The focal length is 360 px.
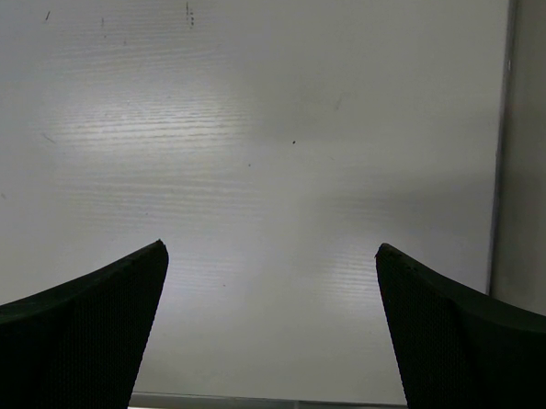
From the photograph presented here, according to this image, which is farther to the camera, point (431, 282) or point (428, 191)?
point (428, 191)

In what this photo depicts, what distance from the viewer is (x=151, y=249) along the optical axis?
0.448 ft

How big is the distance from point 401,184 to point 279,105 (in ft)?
0.376

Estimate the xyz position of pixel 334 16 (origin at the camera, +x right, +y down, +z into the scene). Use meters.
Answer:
(0.046, -0.141, 0.266)

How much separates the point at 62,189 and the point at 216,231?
144 millimetres

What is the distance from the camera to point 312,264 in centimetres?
30.6

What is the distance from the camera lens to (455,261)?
289 millimetres

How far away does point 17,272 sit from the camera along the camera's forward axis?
0.346 meters

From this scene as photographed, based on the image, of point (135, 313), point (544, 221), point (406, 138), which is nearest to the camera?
point (135, 313)

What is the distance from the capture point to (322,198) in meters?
0.294

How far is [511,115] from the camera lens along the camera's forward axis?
262 millimetres

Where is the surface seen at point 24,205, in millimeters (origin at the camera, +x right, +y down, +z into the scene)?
(-225, 1, 331)

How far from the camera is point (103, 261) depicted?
1.087 ft

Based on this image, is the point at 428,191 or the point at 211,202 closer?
the point at 428,191

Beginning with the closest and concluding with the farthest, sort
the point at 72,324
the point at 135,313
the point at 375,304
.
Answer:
1. the point at 72,324
2. the point at 135,313
3. the point at 375,304

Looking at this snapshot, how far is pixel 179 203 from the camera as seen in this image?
0.311 meters

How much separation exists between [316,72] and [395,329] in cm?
21.2

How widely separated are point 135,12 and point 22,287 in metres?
0.273

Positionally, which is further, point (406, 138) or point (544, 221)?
point (406, 138)

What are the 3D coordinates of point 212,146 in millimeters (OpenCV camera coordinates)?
(-49, -47, 298)

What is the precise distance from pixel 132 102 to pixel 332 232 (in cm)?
19.6

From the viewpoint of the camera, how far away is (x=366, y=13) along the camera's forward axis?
0.862 ft

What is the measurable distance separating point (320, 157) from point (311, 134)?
0.020 meters
